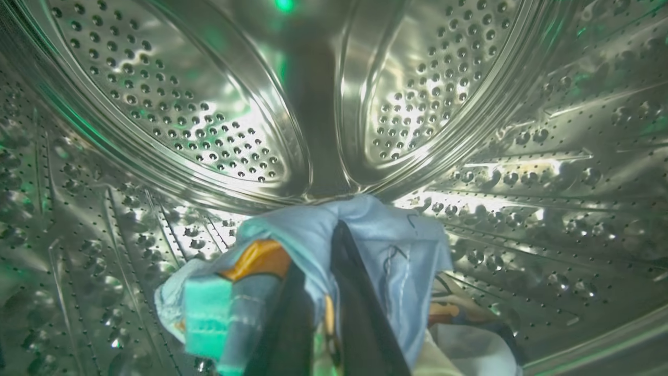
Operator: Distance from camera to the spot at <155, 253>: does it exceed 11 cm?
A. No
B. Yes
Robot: B
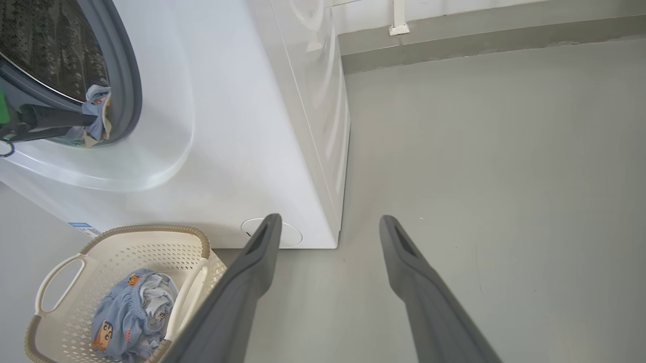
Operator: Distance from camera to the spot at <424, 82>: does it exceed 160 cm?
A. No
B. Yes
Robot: A
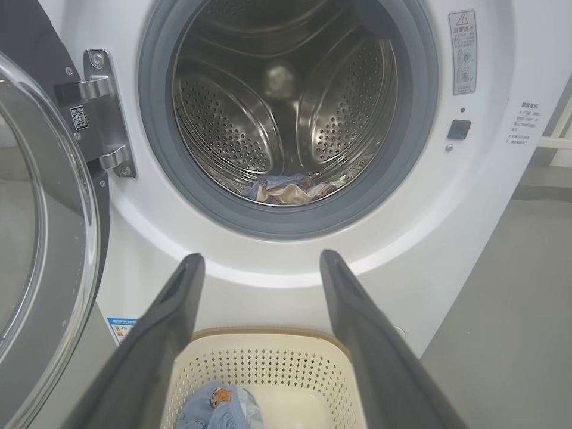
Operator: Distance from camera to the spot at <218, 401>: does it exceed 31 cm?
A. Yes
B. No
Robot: A
